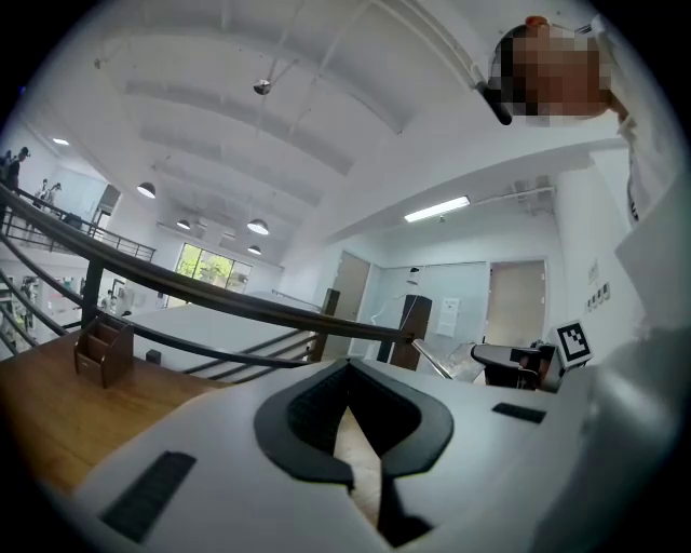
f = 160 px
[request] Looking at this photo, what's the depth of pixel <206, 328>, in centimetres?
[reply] 152 centimetres
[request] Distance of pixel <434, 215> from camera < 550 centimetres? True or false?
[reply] true
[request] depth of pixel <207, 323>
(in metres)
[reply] 1.53 metres
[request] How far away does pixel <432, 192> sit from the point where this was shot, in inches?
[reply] 49 inches
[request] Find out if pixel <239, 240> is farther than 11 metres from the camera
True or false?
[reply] false
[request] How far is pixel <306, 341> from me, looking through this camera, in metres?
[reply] 2.19 metres
